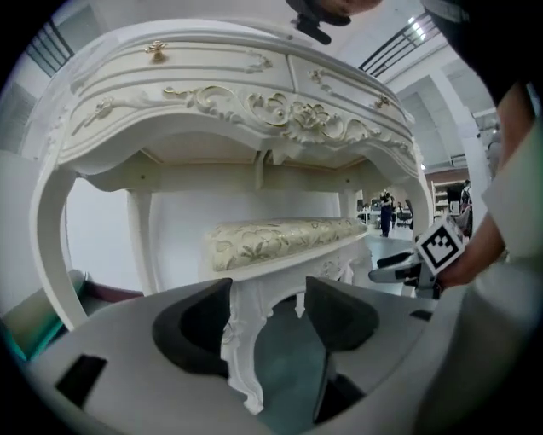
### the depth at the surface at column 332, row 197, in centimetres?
58.0 cm

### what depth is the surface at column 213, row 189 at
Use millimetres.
411 mm

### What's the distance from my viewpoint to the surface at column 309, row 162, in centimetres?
45.0 cm

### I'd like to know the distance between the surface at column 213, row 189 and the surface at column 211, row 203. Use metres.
0.063 m

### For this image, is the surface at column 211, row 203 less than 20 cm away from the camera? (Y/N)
N

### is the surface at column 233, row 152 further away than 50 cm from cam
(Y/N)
N

